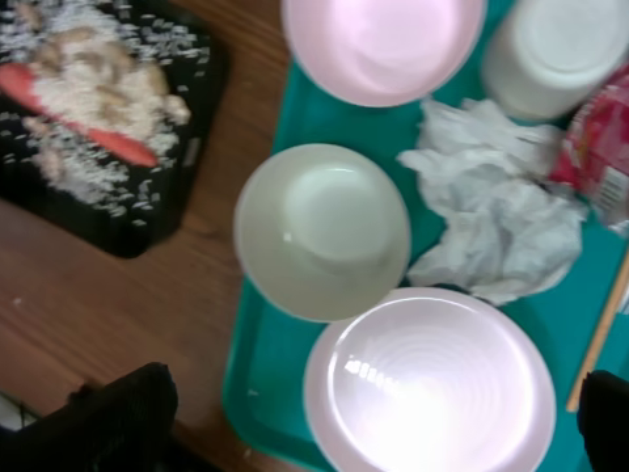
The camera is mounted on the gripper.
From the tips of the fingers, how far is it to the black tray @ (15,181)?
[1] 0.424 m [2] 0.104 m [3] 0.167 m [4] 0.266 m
[1]
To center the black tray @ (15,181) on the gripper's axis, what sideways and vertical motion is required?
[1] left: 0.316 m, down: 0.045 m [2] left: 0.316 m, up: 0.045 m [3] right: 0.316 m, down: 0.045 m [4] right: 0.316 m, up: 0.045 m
[1]
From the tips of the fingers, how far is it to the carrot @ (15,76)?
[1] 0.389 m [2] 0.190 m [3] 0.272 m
[1]
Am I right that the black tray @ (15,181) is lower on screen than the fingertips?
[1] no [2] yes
[1]
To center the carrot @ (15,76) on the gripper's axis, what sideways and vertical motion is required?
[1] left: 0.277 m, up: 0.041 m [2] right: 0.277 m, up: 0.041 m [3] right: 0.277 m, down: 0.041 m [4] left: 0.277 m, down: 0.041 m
[1]
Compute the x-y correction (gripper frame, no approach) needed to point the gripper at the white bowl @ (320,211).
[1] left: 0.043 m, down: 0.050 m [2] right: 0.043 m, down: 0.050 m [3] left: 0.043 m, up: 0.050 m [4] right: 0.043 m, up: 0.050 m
[1]
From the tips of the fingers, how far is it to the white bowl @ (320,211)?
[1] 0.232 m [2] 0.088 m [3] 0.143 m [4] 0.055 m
[1]
